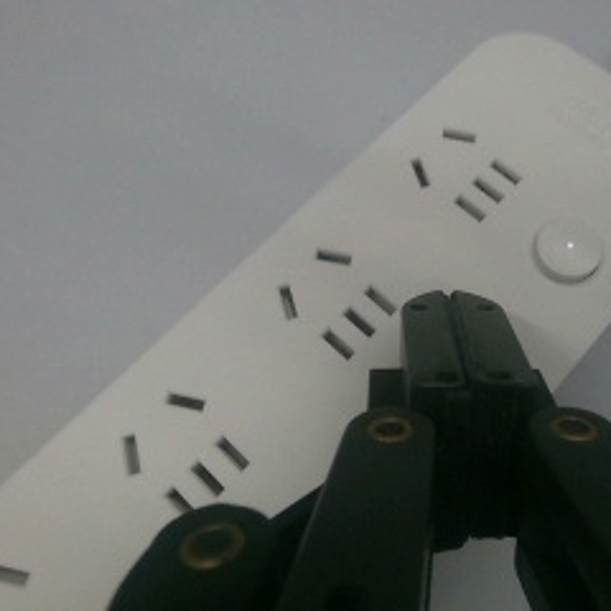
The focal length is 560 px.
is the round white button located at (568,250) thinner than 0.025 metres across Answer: yes
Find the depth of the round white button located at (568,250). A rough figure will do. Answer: approx. 5 inches
